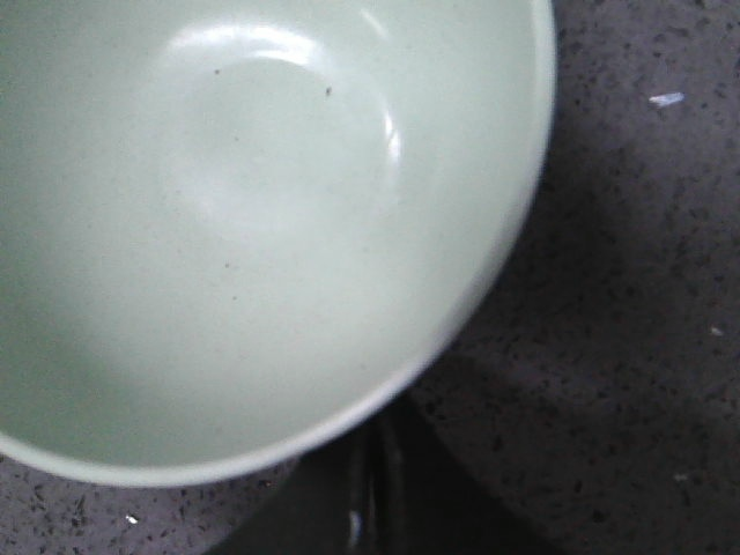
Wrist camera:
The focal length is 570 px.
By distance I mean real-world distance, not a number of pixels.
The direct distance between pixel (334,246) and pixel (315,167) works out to twenty-one millimetres.
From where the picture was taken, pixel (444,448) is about eighty-five millimetres away.
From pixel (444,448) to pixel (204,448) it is thirty-eight millimetres.
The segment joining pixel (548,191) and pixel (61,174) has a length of one hundred sixteen millimetres.
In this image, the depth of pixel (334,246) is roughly one hundred thirty-three millimetres.
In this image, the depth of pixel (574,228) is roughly one hundred thirty-seven millimetres.
